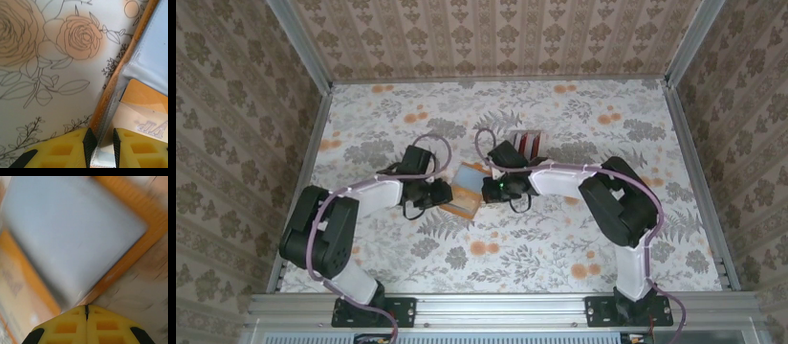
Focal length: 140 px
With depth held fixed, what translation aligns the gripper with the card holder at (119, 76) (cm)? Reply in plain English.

Lining up the fingers on the card holder at (119, 76) means moving them 1.3 cm right and 3.4 cm up.

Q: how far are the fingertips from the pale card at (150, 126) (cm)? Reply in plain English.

Distance from the fingertips to the pale card at (150, 126): 4.0 cm.

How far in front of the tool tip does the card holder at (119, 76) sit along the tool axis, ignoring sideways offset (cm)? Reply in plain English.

The approach-axis offset between the TCP and the card holder at (119, 76) is 2.1 cm.

